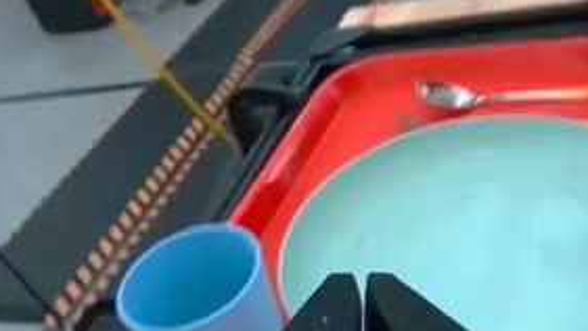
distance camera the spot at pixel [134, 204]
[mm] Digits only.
2293
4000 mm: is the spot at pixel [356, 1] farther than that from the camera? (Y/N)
N
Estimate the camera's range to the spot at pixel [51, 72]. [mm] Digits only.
3644
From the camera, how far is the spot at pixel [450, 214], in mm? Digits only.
480
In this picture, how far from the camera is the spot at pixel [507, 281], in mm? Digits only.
414
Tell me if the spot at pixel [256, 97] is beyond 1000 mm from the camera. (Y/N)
N
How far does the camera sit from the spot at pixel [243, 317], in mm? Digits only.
332
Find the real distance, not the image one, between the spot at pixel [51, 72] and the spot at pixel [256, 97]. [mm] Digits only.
3258
